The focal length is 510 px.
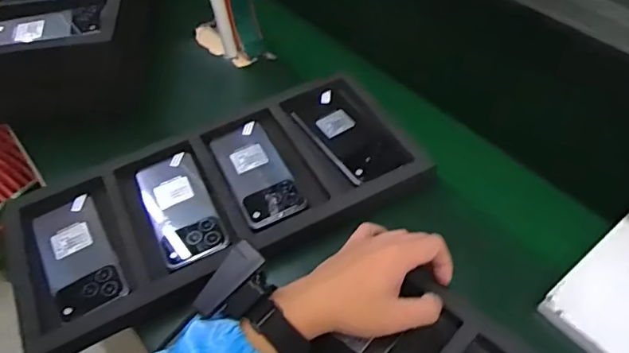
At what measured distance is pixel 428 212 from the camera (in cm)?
56.9

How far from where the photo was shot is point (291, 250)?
0.561 m

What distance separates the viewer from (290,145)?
0.656 metres

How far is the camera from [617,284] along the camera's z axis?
0.508 meters

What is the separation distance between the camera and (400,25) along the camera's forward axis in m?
0.746

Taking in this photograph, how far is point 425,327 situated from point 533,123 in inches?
18.01

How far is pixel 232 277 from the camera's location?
422mm

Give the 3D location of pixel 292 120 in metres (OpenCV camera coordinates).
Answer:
(-0.029, -0.074, 0.679)

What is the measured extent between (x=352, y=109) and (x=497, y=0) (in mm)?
276

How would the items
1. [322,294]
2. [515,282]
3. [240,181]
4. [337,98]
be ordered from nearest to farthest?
[322,294], [515,282], [240,181], [337,98]

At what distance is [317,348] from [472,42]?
20.65 inches

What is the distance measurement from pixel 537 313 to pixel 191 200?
0.398 meters

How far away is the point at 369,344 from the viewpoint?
0.437 meters

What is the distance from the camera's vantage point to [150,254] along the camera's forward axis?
572mm

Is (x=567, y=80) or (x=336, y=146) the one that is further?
(x=567, y=80)

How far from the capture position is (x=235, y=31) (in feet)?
2.611

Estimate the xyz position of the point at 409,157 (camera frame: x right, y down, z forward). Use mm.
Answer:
(113, -22, 612)

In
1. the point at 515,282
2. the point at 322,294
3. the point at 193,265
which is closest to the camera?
the point at 322,294

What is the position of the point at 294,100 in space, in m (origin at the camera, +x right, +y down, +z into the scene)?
(-0.028, -0.104, 0.700)

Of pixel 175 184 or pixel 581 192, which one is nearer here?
pixel 175 184

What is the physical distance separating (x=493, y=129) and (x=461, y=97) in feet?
0.228

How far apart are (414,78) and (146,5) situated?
0.475m
